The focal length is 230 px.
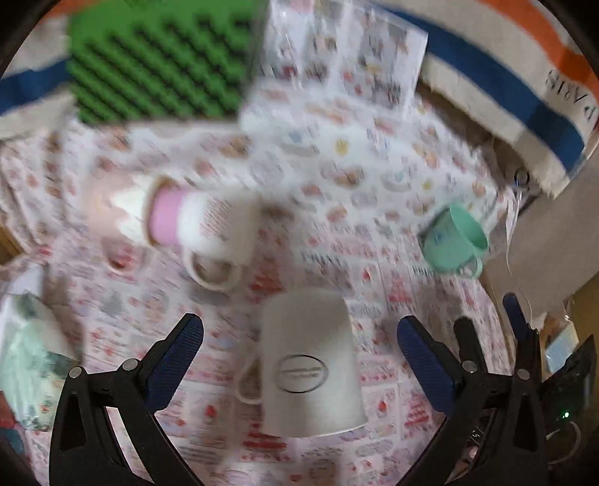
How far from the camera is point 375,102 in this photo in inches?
10.19

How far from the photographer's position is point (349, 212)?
31.2cm

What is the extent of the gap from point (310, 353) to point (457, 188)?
0.971 feet

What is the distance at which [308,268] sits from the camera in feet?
0.896

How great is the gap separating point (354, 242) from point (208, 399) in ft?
0.869

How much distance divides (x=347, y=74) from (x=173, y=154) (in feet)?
0.769

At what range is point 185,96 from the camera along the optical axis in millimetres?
139

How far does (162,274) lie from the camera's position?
220mm

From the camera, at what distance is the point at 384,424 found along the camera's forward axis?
0.182 metres

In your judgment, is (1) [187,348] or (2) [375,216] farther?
(2) [375,216]

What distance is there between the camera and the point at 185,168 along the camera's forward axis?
22.6 cm

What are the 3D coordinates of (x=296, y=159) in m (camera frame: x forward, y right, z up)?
(0.232, -0.002, 0.096)

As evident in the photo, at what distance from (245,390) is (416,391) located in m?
0.197

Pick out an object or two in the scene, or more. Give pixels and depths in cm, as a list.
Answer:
- white mug [311, 363]: 14.0 cm

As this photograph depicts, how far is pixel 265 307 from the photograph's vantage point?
183 mm

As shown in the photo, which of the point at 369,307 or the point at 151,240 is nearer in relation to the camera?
the point at 151,240

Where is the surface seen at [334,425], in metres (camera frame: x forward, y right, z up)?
(0.113, 0.023, -0.112)

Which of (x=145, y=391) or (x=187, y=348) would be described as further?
(x=187, y=348)
